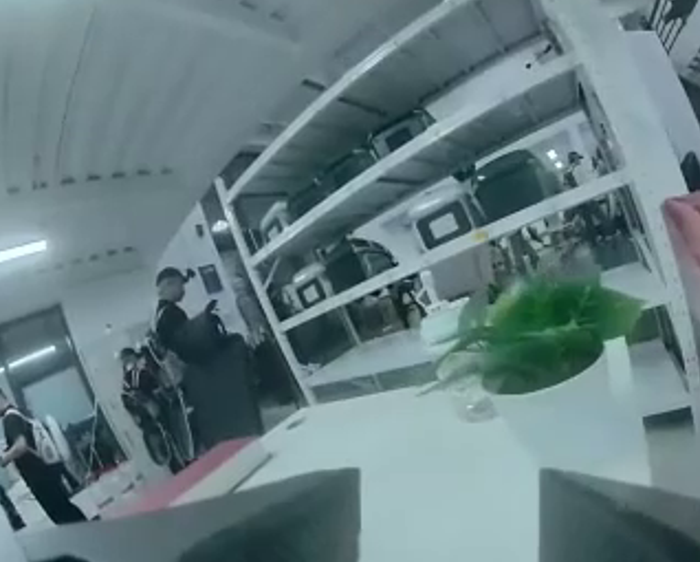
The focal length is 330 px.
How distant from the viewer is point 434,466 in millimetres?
328

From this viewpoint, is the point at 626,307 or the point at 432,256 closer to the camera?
the point at 626,307

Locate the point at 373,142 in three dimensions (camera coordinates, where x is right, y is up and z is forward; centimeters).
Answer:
(8.4, 62.2, 145.6)

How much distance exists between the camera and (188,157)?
307.9 cm

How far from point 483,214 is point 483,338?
1144mm

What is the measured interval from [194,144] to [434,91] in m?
2.243

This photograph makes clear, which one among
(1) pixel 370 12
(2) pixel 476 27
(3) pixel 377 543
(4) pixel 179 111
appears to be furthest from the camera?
(4) pixel 179 111

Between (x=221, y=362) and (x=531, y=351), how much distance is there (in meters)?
1.149

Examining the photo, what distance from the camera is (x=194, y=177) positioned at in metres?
3.307

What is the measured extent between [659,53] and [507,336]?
13.269 ft

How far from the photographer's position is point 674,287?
717 mm

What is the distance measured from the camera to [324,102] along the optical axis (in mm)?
1433

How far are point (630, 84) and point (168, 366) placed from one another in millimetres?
2994

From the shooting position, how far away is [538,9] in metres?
1.074

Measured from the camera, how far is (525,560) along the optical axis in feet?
0.505

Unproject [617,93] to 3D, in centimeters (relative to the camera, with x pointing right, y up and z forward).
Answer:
(104.3, 82.9, 99.2)

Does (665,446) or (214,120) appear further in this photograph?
(214,120)

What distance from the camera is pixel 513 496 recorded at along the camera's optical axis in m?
0.218

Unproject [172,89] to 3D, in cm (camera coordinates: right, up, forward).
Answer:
(-133.2, 136.0, 224.2)

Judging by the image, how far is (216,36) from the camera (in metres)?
1.934

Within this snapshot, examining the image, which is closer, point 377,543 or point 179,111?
point 377,543

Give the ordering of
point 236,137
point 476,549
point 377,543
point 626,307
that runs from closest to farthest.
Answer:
point 626,307
point 476,549
point 377,543
point 236,137

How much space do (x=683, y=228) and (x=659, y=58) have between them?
2885mm
